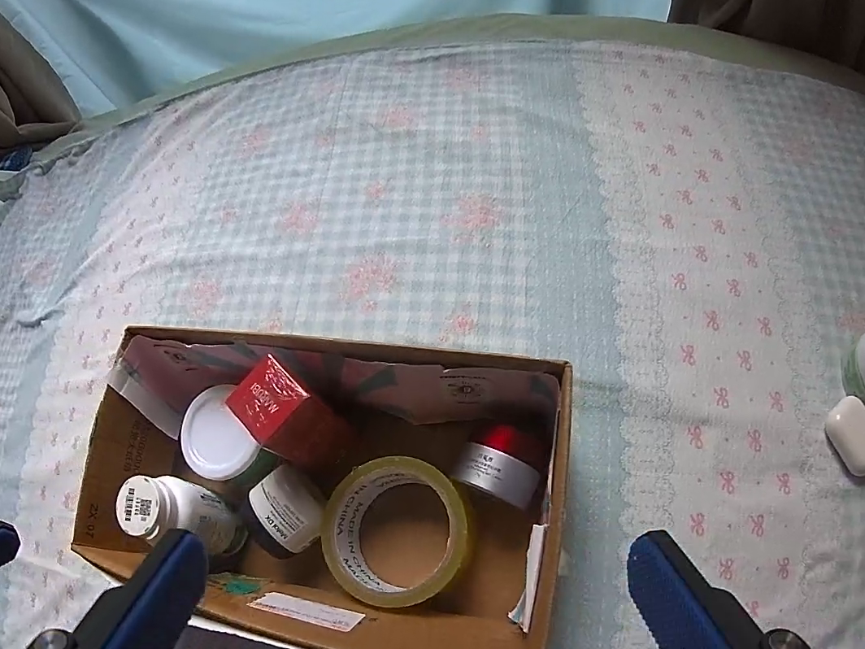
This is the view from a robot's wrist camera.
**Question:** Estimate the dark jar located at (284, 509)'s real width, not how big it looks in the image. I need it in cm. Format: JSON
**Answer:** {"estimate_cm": 5.3}

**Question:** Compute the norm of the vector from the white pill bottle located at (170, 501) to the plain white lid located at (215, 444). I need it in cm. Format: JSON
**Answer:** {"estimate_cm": 6.4}

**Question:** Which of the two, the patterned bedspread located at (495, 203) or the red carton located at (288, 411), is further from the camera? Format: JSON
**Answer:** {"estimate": "patterned bedspread"}

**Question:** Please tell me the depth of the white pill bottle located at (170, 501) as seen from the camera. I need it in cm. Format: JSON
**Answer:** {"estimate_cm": 27.1}

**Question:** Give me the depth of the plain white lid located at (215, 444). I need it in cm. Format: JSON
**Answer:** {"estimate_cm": 32.7}

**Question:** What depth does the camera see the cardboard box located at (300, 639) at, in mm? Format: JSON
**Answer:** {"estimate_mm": 232}

